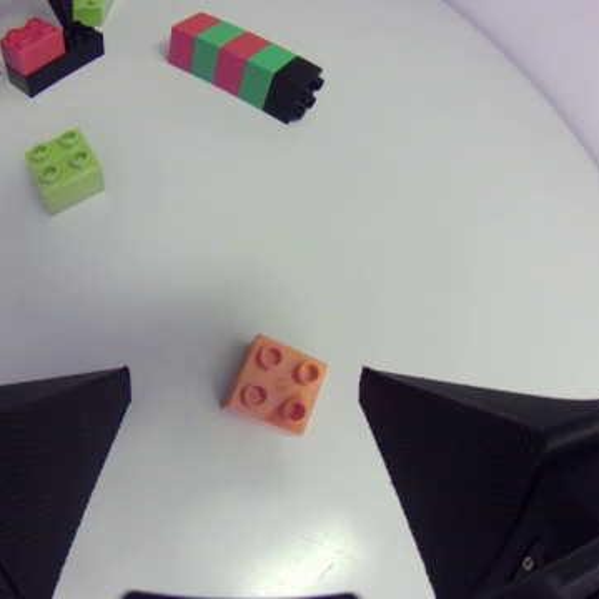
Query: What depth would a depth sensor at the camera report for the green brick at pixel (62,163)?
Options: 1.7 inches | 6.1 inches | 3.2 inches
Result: 6.1 inches
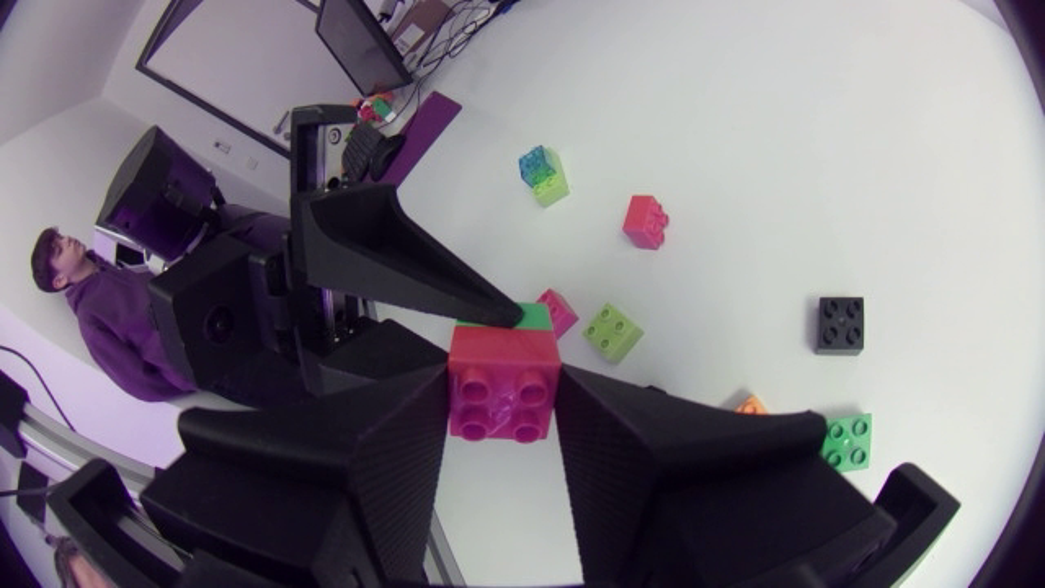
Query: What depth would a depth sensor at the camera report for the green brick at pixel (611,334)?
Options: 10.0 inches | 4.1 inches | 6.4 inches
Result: 10.0 inches
